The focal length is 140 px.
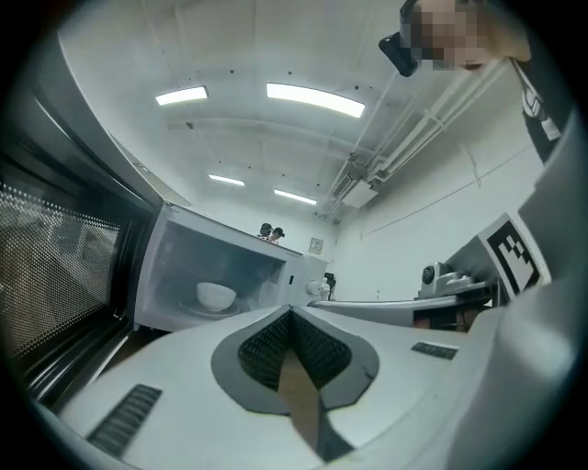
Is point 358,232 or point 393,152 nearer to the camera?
point 393,152

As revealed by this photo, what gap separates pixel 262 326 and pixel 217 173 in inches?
209.29

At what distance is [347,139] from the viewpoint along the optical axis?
85.64 inches

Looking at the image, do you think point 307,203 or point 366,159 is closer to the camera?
point 366,159

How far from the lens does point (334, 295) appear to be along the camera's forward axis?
11.648 ft

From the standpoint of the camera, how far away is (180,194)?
12.338ft

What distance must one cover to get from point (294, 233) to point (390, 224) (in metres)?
2.90

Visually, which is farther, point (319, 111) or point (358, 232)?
point (358, 232)

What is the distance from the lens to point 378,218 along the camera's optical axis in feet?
8.76

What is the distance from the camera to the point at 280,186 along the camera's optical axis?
421.1cm

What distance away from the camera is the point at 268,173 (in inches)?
148.92

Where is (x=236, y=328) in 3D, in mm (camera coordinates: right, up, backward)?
(-33, -53, -69)

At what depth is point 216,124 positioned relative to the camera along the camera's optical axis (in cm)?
238.0

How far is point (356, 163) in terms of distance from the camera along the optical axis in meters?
2.46

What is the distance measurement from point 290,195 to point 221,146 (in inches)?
90.85

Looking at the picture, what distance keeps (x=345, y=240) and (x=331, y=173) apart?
1942 millimetres

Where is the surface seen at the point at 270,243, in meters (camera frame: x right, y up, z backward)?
(-0.053, -0.017, -0.316)

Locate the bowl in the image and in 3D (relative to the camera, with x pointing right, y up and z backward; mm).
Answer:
[218,296], at (-166, -134, -271)
